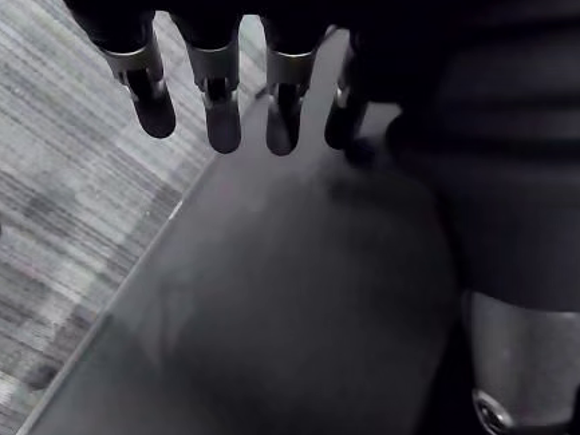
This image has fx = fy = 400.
Query: Is the surface at (130, 62) less than 20 cm out from the lens? Yes or no?
Result: yes
Query: What's the z-distance of the surface at (535, 345) from the camera in centimetres? Round it.
Result: It's about 6 cm away.
Query: Give me the depth of the surface at (433, 261). (Unit: centimetres) Round it.
Result: Depth: 12 cm.
Query: Need depth of the surface at (220, 426) from the camera. (Unit: centimetres) Round it.
Result: I'd say 14 cm.
Query: 40 cm — is the surface at (43, 23) closer than that to the camera? Yes or no?
Result: no
